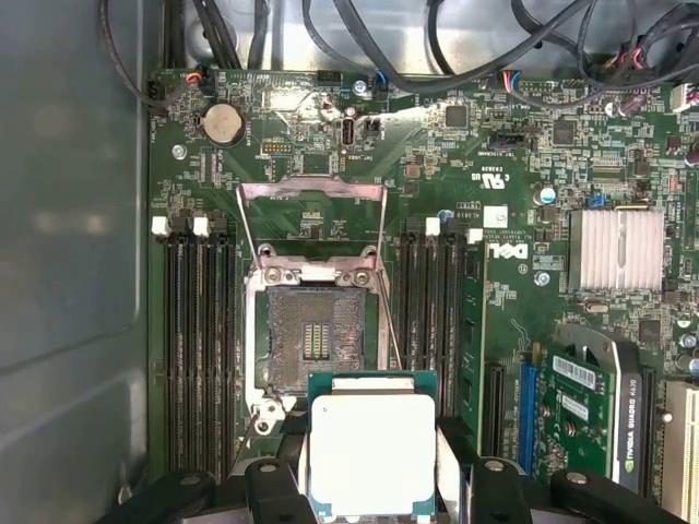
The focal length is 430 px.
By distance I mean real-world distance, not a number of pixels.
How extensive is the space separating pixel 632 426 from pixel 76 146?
246 mm

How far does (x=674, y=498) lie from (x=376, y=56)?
27.5 cm

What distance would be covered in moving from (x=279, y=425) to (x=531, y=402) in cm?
13.5

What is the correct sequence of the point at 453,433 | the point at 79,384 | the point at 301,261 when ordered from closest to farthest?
the point at 453,433 → the point at 79,384 → the point at 301,261

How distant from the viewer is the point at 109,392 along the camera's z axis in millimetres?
202

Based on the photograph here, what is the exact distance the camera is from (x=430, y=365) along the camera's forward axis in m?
0.233

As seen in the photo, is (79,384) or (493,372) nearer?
(79,384)

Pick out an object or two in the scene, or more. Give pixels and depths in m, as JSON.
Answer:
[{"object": "green motherboard", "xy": [437, 164], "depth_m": 0.232}, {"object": "cpu", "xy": [372, 453], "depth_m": 0.142}, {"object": "socket", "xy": [317, 334], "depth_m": 0.231}]

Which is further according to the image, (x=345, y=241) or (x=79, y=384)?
(x=345, y=241)

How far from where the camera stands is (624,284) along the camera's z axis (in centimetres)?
22.5

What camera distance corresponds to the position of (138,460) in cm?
23.1

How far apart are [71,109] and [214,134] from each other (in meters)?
0.070

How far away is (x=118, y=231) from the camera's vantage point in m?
0.205

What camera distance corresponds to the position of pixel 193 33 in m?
0.242

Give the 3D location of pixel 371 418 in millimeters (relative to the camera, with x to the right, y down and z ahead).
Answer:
(7, 50, 142)

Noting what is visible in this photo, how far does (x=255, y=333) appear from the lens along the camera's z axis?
23.2cm

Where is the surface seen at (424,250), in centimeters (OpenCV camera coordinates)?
(4.0, -0.9, 22.8)

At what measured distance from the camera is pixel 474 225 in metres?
0.233
